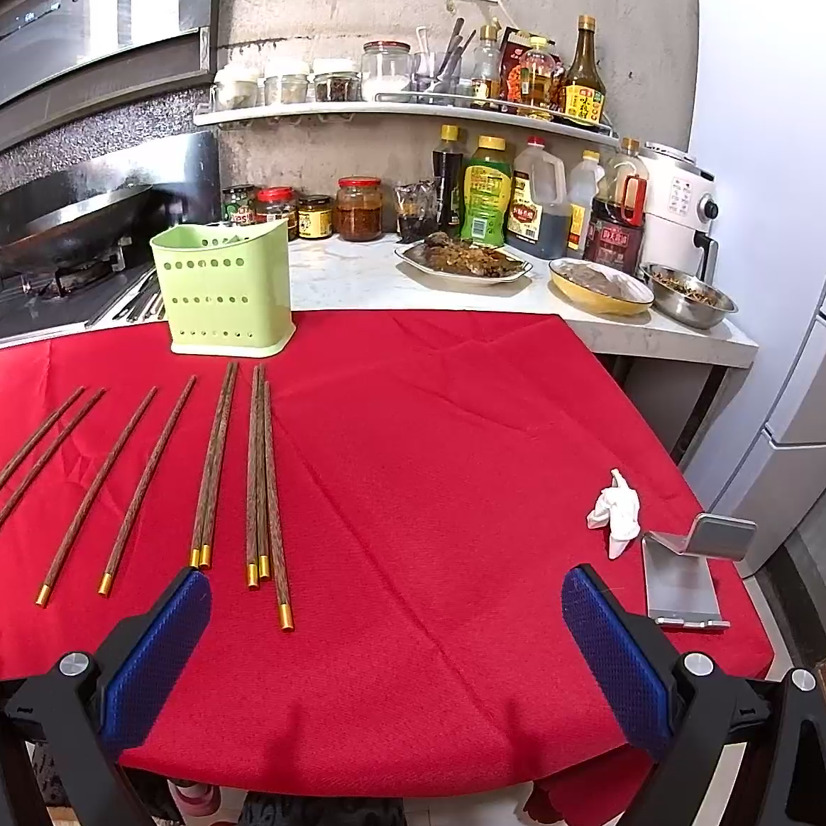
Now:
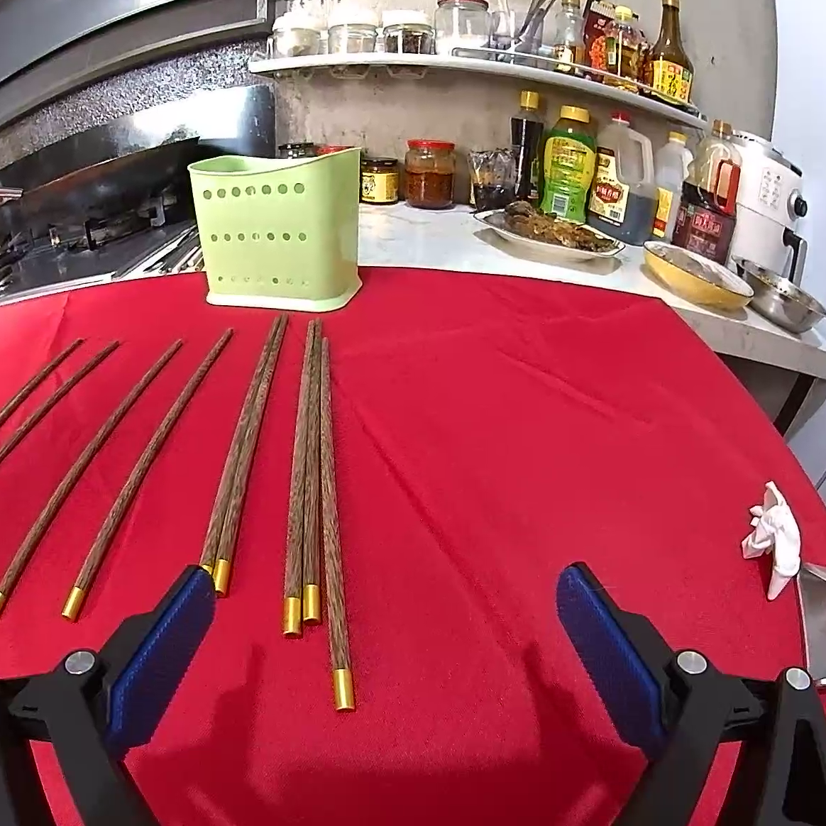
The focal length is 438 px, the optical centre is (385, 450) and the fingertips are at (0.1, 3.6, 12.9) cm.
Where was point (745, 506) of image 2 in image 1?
[602, 490]
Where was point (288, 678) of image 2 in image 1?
[248, 617]
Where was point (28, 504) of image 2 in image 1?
[56, 523]
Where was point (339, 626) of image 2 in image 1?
[282, 579]
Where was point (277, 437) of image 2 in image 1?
[235, 461]
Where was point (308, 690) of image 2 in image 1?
[261, 622]
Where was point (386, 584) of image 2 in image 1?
[311, 553]
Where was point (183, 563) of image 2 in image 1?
[178, 564]
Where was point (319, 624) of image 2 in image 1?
[269, 579]
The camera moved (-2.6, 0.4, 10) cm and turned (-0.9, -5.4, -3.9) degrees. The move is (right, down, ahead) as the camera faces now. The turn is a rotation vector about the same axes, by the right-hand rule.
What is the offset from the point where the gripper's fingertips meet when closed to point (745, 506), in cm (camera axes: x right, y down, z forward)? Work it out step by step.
In image 1: (602, 490)
Lens distortion: too large to triangulate
Estimated depth ≈ 20.3 cm
Right of the camera ≈ 22.5 cm
Down from the camera ≈ 3.5 cm
Offset = (right, down, depth) - fingertips = (22.5, 3.5, 20.3) - (0.1, 3.6, 12.9) = (22.4, -0.1, 7.4) cm
Between the fingers? no
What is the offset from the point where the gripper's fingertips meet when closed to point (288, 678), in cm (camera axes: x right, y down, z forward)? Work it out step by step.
In image 1: (248, 617)
Lens distortion: too large to triangulate
Estimated depth ≈ 14.4 cm
Right of the camera ≈ -3.6 cm
Down from the camera ≈ 8.5 cm
Offset = (right, down, depth) - fingertips = (-3.6, 8.5, 14.4) - (0.1, 3.6, 12.9) = (-3.7, 4.9, 1.5) cm
Between the fingers? no
